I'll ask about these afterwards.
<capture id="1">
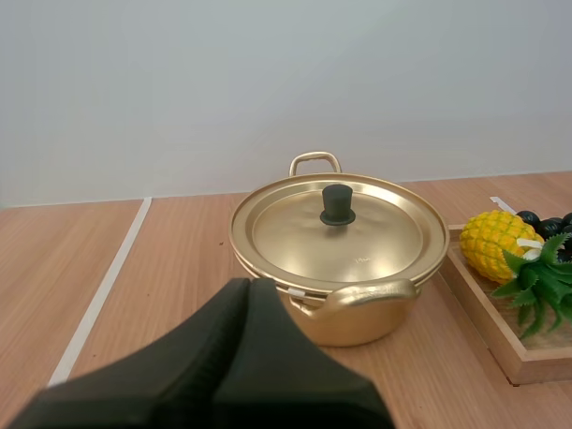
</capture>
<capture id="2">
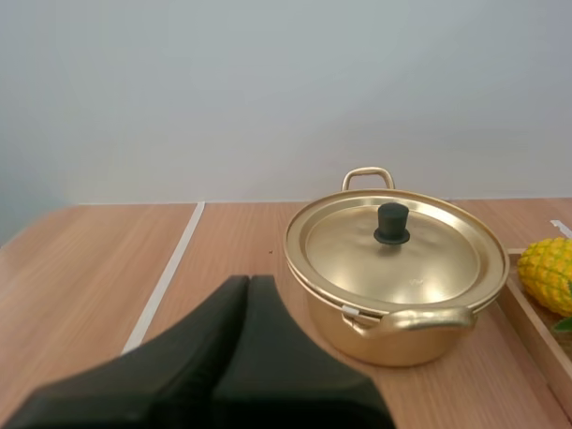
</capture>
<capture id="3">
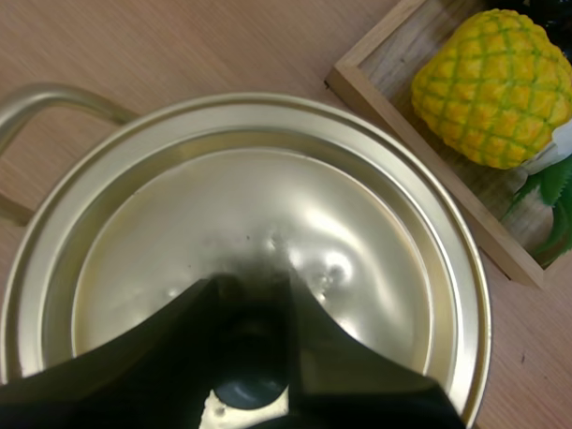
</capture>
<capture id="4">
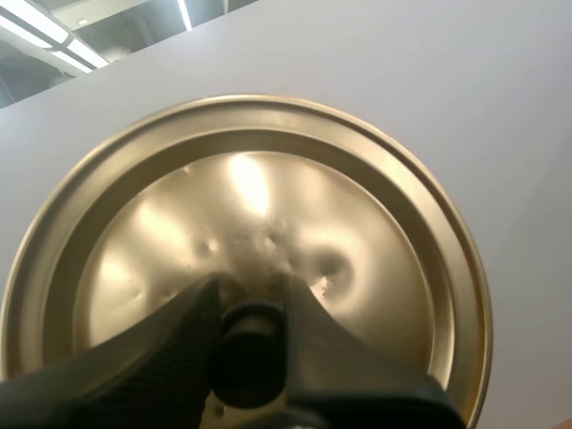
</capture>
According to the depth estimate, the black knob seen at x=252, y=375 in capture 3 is 118 mm from the camera.
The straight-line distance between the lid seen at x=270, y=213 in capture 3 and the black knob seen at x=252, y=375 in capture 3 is 57 mm.
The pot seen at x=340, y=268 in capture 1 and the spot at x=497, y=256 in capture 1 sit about 137 mm from each other.
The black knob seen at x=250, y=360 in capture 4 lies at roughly 115 mm from the camera.
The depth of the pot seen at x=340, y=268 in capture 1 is 245 mm.
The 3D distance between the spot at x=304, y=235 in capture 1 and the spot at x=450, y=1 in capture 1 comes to 323 mm.
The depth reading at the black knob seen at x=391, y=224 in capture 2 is 273 mm.
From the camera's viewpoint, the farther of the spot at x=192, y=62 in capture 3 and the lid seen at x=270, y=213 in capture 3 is the spot at x=192, y=62 in capture 3.
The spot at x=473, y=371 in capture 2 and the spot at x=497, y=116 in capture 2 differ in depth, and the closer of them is the spot at x=473, y=371 in capture 2.
